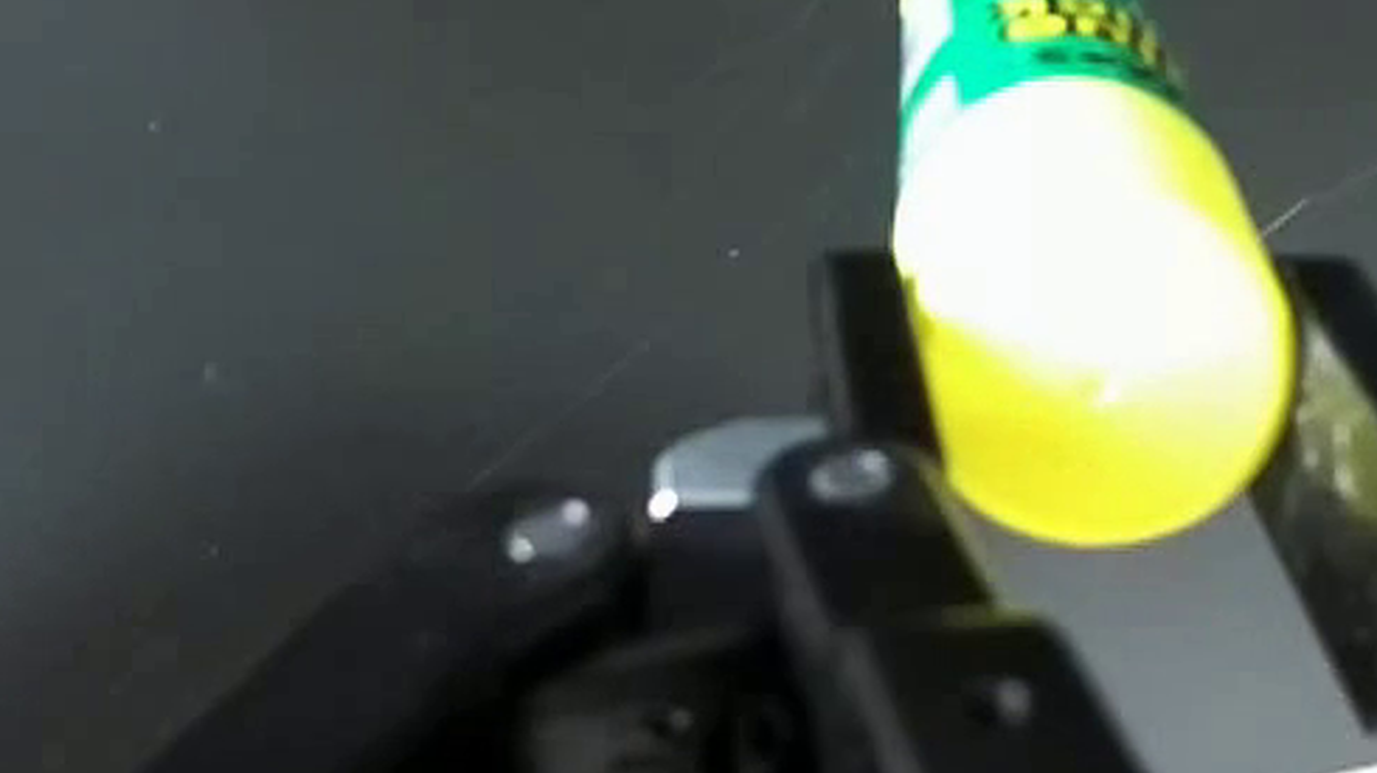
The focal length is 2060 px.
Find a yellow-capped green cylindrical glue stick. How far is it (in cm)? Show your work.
Position in the image: (1097, 299)
Edges: (898, 258), (1231, 177)
Size in pixels = sqrt((1231 - 898)^2 + (258 - 177)^2) = 343 px
True size ≈ 2.7 cm
Distance from the camera = focal length * true size / size in pixels = 2060 * 2.7 / 343 = 16.2 cm
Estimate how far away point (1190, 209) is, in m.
0.156
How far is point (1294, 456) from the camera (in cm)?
16.1
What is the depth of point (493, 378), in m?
0.421
